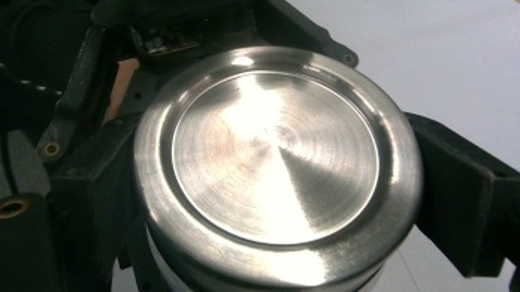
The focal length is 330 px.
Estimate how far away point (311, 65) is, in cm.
9.1
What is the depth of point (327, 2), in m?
0.45
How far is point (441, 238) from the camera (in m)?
0.07
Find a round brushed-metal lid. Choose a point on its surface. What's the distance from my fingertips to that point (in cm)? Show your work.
Where the fingertips would meet: pixel (264, 131), depth ~ 11.2 cm
Round brushed-metal lid: pixel (277, 153), depth ~ 7.6 cm
Ahead = object depth - fingertip depth = 7.6 - 11.2 = -3.6 cm
Right of the fingertips ~ 0.0 cm
Down from the fingertips ~ 0.3 cm
Distance = sqrt(ahead**2 + right**2 + down**2) = sqrt((-3.6)**2 + 0.0**2 + 0.3**2) = 3.6 cm
